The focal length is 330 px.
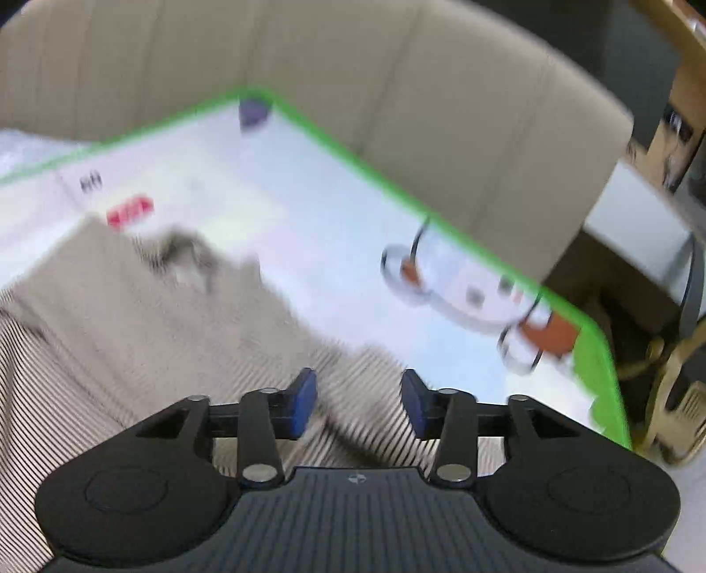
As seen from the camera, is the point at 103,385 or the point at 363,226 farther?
the point at 363,226

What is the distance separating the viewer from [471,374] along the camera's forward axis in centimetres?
28.6

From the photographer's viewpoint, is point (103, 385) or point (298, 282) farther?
point (298, 282)

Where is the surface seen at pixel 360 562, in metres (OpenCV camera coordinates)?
(0.000, 0.039, 0.036)

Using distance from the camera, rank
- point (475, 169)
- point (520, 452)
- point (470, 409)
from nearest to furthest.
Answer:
point (520, 452), point (470, 409), point (475, 169)

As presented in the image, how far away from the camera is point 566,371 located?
320 millimetres

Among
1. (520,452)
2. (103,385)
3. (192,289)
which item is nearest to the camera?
(520,452)

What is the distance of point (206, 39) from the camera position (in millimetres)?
312

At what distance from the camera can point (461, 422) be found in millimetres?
74

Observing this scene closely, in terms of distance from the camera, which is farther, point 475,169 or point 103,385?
point 475,169

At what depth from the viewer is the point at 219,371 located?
0.610 ft

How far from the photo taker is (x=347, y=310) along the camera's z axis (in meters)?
0.298

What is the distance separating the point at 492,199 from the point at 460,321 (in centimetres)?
19.7

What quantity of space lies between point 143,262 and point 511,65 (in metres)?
0.460

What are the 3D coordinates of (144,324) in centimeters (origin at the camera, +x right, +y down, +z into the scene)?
(-14.9, 1.8, 19.3)

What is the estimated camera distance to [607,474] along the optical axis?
0.045 m

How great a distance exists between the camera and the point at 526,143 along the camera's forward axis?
0.355 metres

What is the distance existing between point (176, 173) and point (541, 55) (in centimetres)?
50.1

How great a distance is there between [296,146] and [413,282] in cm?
23.3

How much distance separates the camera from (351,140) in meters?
0.395

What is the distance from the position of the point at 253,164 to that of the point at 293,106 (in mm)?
98

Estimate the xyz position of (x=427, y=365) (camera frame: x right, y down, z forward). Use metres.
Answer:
(0.062, 0.059, 0.281)

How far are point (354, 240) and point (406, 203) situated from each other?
3.69 inches
